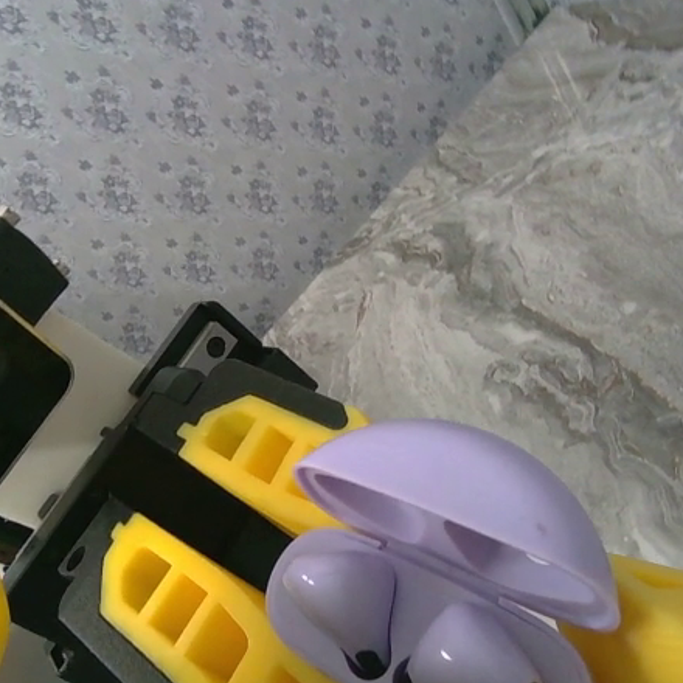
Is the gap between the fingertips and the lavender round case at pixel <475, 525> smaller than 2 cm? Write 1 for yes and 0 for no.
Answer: 0
